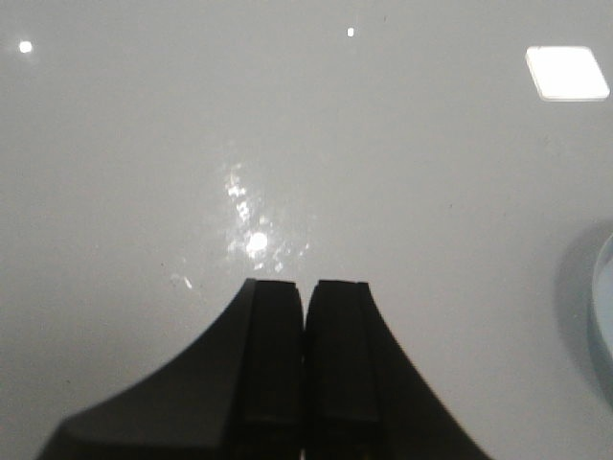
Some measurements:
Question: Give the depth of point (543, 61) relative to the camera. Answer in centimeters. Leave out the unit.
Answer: 48.5

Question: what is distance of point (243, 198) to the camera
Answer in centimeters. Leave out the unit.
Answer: 38.8

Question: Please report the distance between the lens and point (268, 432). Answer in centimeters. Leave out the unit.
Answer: 7.2

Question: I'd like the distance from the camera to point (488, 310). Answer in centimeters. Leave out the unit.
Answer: 33.9

